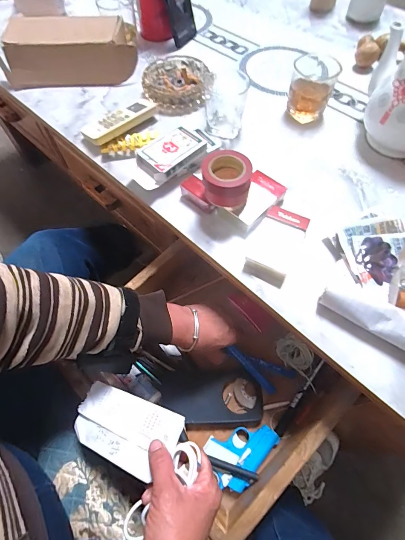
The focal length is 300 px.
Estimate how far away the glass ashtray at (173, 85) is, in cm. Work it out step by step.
Edge pixels: (141, 83), (213, 83)
True size ≈ 13.3 cm
Apparent size = 213 − 141 = 72 px
Depth = focal length × true size ÷ apparent size = 300 × 13.3 ÷ 72 = 55.4 cm
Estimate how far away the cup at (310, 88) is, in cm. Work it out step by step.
Edge pixels: (326, 55), (297, 122)
True size ≈ 12.8 cm
Apparent size = √((326 − 297)² + (122 − 55)²) = 73 px
Depth = focal length × true size ÷ apparent size = 300 × 12.8 ÷ 73 = 52.6 cm
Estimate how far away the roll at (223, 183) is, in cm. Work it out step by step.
Edge pixels: (226, 149), (226, 208)
True size ≈ 7.8 cm
Apparent size = 208 − 149 = 59 px
Depth = focal length × true size ÷ apparent size = 300 × 7.8 ÷ 59 = 39.7 cm
